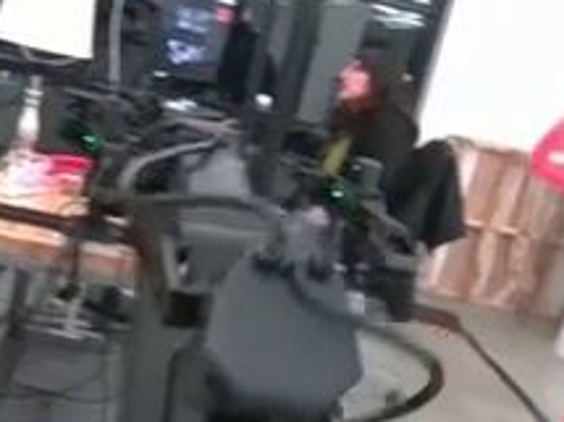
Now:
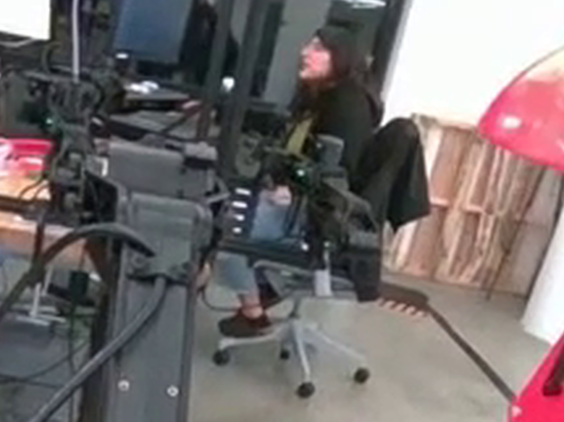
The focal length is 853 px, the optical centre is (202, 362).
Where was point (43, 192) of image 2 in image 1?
[81, 209]
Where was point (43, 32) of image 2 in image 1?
[85, 51]
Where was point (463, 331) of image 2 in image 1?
[496, 354]
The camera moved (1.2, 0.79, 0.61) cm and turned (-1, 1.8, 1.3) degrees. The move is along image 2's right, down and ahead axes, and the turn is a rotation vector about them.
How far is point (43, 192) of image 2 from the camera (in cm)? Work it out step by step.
Same point in image 1: (81, 209)
Lens distortion: small
Without the rotation = (81, 209) rotated by (1, -1.8, -1.3) degrees = (49, 196)
Disparity in x = 49 - 43 = 6 px, too small to triangulate
Depth by eye: about 197.1 cm
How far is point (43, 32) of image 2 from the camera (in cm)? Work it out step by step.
Same point in image 1: (85, 51)
Lens distortion: small
Without the rotation = (85, 51) rotated by (1, -1.8, -1.3) degrees = (49, 36)
Disparity in x = 49 - 43 = 6 px, too small to triangulate
Depth by eye: about 214.0 cm
